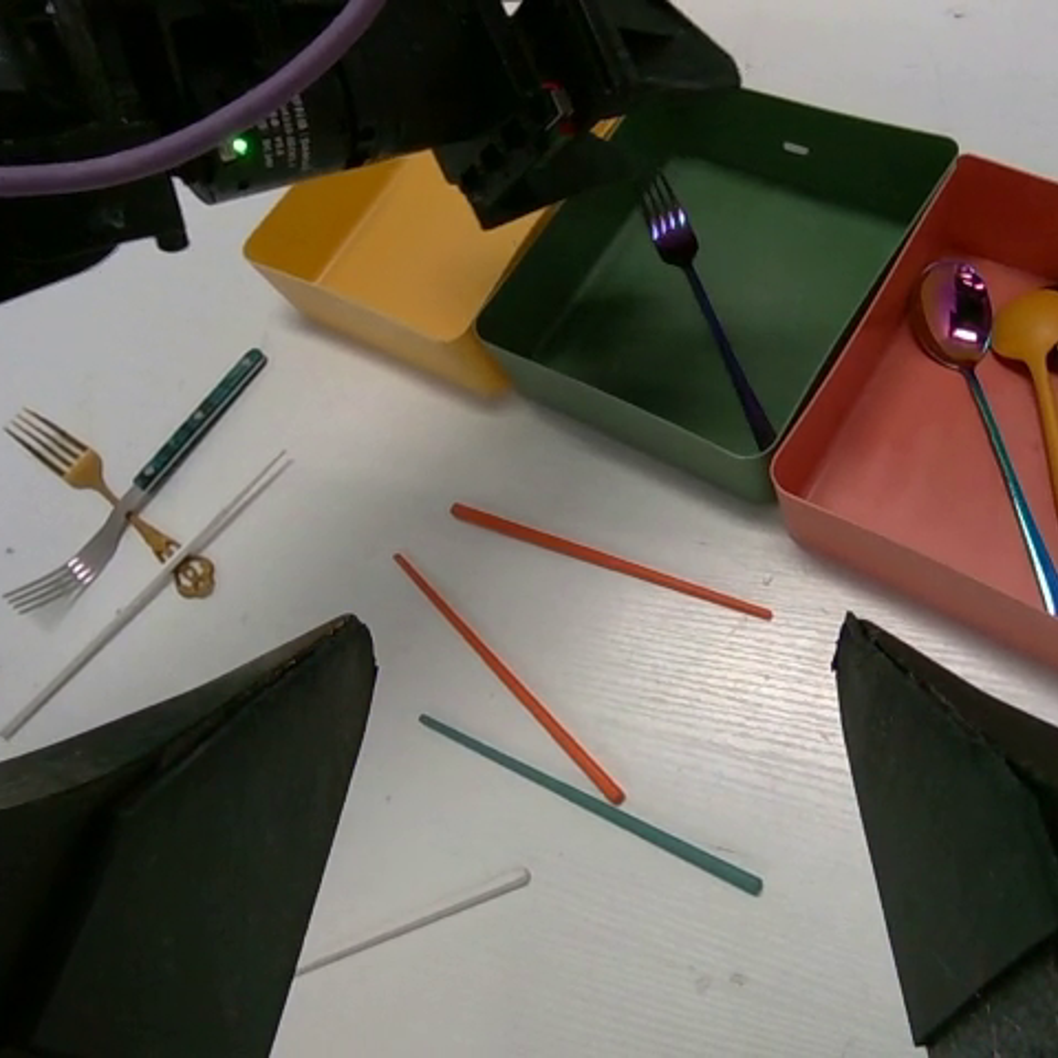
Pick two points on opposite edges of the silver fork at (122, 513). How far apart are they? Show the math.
Real size: about 18.8 cm
Endpoints: (25, 612), (239, 396)
Apparent size = sqrt((239 - 25)^2 + (612 - 396)^2) = 304 px
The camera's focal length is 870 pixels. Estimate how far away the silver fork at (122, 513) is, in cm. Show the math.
Distance from the camera = focal length * real size / apparent size = 870 * 18.8 / 304 = 53.8 cm
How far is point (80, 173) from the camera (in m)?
0.229
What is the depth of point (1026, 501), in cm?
41.0
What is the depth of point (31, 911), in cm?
6.6
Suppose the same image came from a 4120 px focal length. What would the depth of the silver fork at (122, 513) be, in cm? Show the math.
Distance from the camera = focal length * real size / apparent size = 4120 * 18.8 / 304 = 254.8 cm
